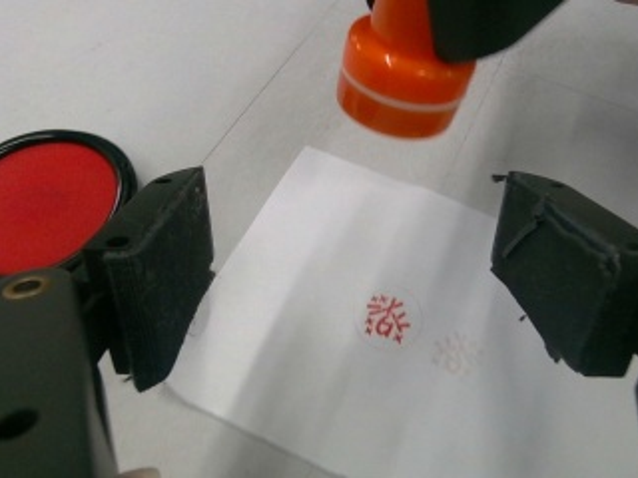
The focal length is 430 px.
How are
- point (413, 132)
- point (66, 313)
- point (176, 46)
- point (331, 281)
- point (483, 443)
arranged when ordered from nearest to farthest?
point (66, 313) < point (413, 132) < point (483, 443) < point (331, 281) < point (176, 46)

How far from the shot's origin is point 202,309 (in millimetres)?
147

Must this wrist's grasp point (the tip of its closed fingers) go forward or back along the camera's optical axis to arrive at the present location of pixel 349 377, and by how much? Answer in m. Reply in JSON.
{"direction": "forward", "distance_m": 0.030}

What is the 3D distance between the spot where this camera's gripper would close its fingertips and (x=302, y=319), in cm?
5.2

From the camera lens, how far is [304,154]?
181 millimetres

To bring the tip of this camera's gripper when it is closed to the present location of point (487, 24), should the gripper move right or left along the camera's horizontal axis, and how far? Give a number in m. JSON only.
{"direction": "right", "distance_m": 0.020}

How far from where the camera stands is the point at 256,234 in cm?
16.2

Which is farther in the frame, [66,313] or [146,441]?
[146,441]

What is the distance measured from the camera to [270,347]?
14.2 cm

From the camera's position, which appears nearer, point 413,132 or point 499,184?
point 413,132

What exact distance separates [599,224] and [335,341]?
0.291 feet

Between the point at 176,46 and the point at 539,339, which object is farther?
the point at 176,46

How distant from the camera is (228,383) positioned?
0.136 metres

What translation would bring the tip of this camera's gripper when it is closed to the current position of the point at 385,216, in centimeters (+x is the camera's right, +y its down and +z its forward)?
(1.9, -0.4, 5.9)

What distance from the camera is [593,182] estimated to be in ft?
0.575

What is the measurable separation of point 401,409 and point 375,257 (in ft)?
0.172

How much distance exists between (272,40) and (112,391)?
0.564 ft

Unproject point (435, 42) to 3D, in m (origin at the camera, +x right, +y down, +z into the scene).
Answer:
(0.020, -0.034, 0.074)

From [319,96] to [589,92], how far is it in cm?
12.7

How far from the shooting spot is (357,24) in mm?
85

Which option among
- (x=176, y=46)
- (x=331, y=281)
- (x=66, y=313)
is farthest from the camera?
(x=176, y=46)

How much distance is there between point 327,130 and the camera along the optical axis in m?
0.188

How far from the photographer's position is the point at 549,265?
0.274ft

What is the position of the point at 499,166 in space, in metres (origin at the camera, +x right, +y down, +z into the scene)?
(0.075, -0.030, 0.179)

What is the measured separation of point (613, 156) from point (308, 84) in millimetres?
137

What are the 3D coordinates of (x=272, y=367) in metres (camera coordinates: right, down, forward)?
(-0.015, 0.041, 0.139)

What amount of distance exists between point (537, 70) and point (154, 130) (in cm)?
18.2
